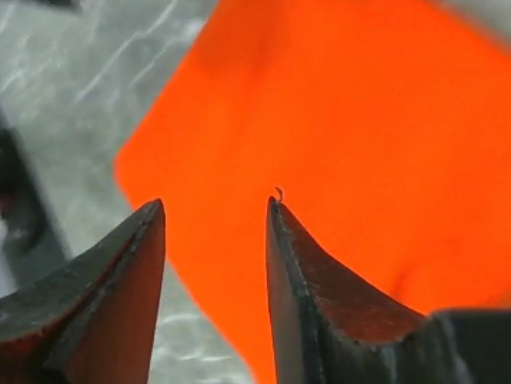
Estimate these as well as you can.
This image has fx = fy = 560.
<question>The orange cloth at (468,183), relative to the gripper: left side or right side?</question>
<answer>right</answer>
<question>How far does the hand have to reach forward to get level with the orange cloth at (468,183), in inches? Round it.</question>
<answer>2in</answer>
